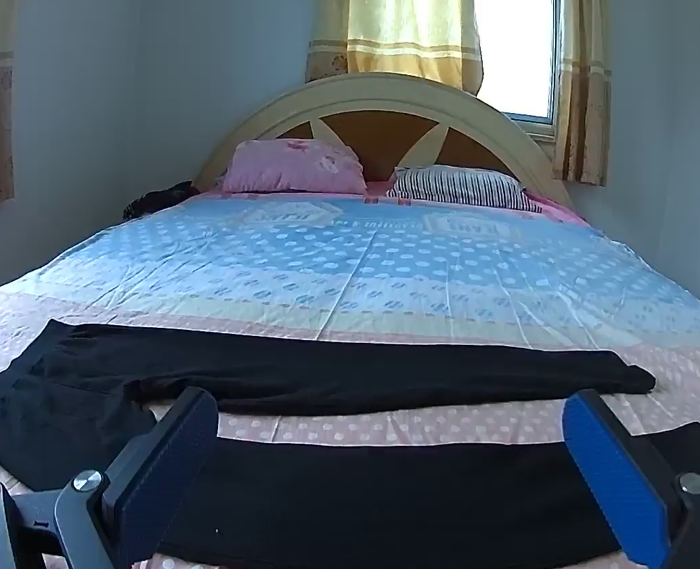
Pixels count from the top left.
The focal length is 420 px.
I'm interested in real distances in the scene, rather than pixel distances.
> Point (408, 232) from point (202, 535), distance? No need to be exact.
Around 39 in, point to point.
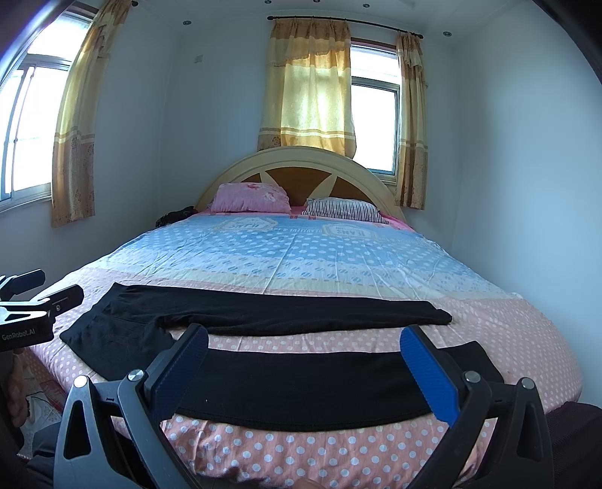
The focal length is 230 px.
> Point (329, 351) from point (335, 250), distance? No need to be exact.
Around 23 in, point to point.
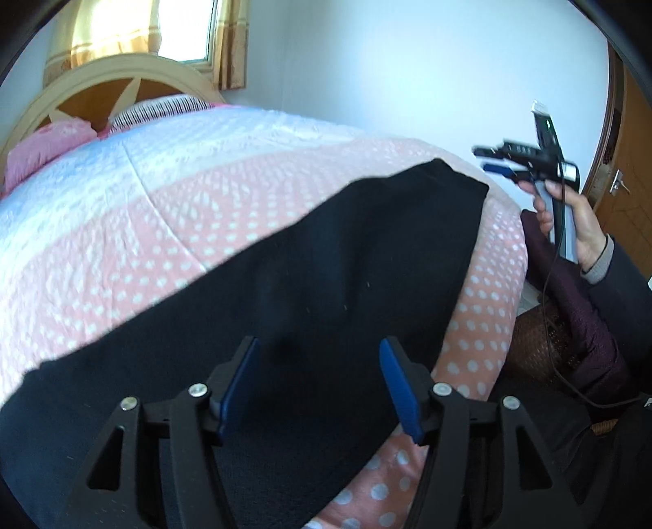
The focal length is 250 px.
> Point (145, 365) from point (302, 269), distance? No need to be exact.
Around 5 in, point to point.
